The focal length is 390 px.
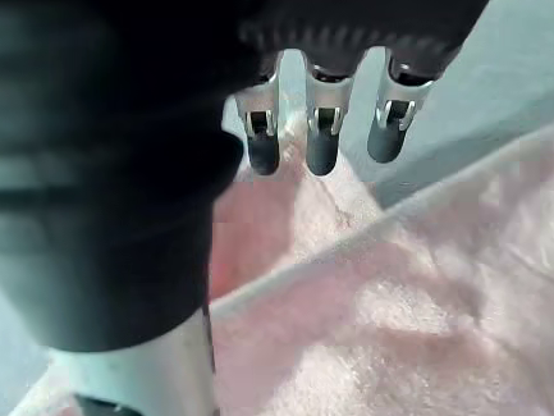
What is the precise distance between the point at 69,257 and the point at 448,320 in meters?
0.220

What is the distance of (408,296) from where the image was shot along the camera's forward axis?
22.5 centimetres

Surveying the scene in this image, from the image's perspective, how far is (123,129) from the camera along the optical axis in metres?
0.049

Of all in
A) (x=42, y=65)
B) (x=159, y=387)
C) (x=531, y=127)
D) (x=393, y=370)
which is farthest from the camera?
(x=531, y=127)

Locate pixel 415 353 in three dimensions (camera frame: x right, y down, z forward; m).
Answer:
(0.080, 0.084, 0.213)

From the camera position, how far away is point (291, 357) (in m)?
0.211

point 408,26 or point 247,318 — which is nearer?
point 408,26

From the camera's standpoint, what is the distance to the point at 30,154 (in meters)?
0.047

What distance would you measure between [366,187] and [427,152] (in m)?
0.048

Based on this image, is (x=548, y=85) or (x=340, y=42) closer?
(x=340, y=42)

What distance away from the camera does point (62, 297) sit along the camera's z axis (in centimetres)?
5.6

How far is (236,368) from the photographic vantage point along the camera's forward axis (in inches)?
8.23

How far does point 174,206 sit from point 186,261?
0.011 metres

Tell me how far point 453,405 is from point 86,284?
219 mm

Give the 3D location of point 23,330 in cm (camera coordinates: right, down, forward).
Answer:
(-14.4, 7.0, 21.5)

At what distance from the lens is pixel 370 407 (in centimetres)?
20.2

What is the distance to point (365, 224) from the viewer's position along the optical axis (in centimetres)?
24.0

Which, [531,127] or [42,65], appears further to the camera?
[531,127]

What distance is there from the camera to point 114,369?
6.1 centimetres

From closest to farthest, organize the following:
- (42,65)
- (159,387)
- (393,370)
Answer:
(42,65)
(159,387)
(393,370)

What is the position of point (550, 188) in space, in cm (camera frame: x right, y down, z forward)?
(17.8, -1.2, 25.1)
